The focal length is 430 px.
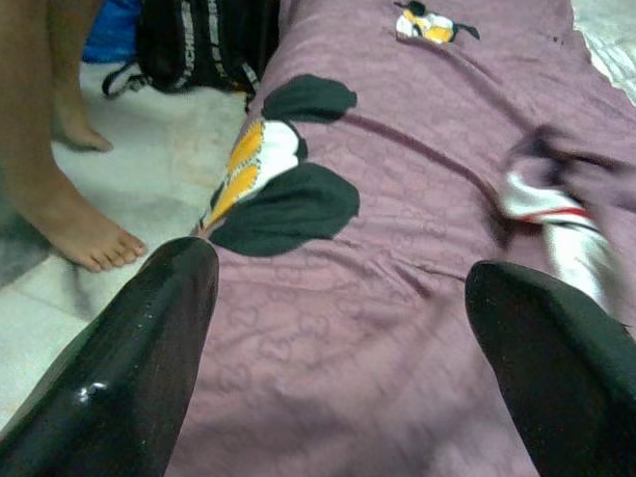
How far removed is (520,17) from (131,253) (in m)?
0.751

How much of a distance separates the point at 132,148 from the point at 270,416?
886mm

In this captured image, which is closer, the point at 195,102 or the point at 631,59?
the point at 631,59

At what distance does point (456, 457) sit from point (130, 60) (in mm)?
1200

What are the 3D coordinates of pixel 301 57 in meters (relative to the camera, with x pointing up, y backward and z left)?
(0.201, -0.468, 0.019)

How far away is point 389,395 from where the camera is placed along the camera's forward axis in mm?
166

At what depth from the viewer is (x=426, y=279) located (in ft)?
0.815

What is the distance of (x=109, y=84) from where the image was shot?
1010 mm

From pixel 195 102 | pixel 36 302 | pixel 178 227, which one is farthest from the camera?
pixel 195 102

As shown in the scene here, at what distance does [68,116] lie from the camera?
81.9 cm

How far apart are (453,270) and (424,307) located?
0.184 feet

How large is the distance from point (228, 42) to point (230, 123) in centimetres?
19.1

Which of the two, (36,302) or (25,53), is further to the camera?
(36,302)

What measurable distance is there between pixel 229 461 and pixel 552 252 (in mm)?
181

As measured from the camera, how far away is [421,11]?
60.6 cm

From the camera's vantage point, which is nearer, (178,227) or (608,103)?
(608,103)

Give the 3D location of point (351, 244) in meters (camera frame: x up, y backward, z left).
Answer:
(-0.004, -0.263, -0.021)

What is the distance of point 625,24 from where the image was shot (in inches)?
33.24

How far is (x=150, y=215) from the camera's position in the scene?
818 millimetres

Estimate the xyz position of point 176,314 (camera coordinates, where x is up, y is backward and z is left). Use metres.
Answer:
(-0.013, -0.071, 0.024)

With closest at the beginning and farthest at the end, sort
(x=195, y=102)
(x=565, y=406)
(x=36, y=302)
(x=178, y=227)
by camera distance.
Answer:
(x=565, y=406) < (x=36, y=302) < (x=178, y=227) < (x=195, y=102)

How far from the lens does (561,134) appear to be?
0.281 meters

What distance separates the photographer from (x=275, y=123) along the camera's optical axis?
378mm
